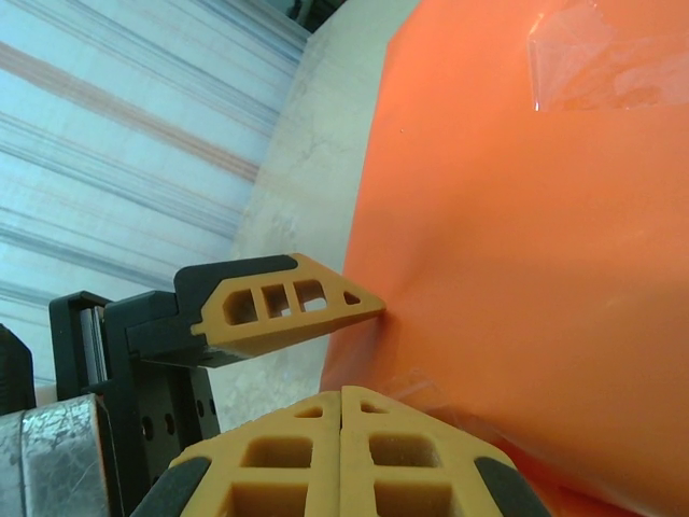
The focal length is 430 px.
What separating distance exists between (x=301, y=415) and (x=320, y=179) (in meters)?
0.389

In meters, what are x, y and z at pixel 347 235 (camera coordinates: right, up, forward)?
(0.004, 0.017, 0.355)

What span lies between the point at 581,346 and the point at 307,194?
0.397 metres

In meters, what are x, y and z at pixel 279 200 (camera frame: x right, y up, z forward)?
(-0.080, 0.070, 0.544)

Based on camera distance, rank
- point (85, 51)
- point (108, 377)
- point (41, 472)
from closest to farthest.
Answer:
point (41, 472) < point (108, 377) < point (85, 51)

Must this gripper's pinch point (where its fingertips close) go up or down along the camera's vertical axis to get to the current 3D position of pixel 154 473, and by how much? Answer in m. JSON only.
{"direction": "down", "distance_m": 0.023}

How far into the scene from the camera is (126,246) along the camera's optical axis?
2.103 feet

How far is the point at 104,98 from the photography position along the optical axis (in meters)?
0.617

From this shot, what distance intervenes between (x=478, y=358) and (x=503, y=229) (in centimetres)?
3.6

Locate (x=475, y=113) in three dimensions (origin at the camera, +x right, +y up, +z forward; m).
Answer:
(0.046, 0.049, 0.145)

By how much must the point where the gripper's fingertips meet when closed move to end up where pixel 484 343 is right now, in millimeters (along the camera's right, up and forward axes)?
(37, 11, 18)

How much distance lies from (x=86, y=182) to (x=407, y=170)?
595 mm

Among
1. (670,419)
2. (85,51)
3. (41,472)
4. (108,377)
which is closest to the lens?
(670,419)

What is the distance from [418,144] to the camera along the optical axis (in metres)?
0.172

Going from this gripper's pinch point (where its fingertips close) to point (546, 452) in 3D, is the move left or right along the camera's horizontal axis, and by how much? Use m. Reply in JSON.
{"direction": "right", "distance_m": 0.044}

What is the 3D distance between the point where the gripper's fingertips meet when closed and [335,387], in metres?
0.075

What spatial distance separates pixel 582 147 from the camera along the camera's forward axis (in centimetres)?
10.6

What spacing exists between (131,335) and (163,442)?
0.032 metres

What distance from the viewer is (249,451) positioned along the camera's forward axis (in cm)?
6.8

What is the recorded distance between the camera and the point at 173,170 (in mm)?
668

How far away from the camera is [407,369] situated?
13.4 cm

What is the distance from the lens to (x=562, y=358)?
93 millimetres

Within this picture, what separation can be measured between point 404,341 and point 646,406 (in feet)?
0.239

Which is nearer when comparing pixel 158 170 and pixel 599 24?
pixel 599 24

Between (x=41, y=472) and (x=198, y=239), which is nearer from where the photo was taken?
(x=41, y=472)

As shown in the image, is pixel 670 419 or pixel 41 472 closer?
pixel 670 419

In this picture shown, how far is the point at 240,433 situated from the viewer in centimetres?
7.2
